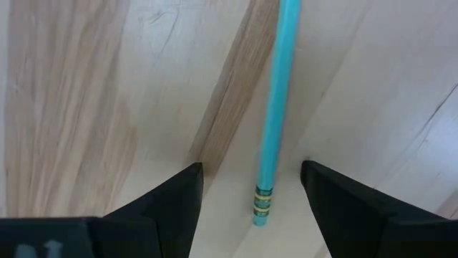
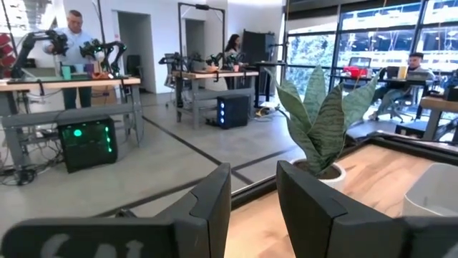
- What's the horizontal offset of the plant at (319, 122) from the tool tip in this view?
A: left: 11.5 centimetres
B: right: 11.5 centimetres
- B
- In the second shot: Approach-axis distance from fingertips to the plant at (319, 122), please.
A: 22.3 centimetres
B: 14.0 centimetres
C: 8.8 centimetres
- A
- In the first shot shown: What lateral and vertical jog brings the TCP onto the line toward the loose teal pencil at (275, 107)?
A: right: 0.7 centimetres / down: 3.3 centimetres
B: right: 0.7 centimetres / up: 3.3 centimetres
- B
